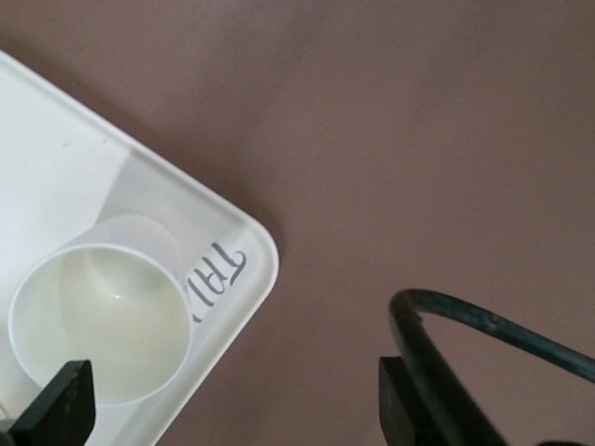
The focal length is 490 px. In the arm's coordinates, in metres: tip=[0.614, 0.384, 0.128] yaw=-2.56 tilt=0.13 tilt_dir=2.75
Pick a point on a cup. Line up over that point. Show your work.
Cup: at (104, 302)
Spot straight below the gripper: (230, 242)
Error right in the picture ~ -0.076 m
Error up in the picture ~ -0.034 m
Picture right, in the arm's axes = (cos(yaw), sin(yaw)) = (cos(-2.56), sin(-2.56)) = (-0.836, -0.549)
Picture up, in the arm's axes = (-sin(yaw), cos(yaw)) = (0.549, -0.836)
Move = error right * picture right + error up * picture up = -0.076 * (-0.836, -0.549) + (-0.034) * (0.549, -0.836) = (0.045, 0.070) m
Target = tip + move = (0.614, 0.384) + (0.045, 0.070) = (0.659, 0.454) m
Distance to move = sqrt(0.045**2 + 0.070**2) = 0.083 m
Lined up before the move (within 0.02 m)? 0.083 >= 0.02, so no
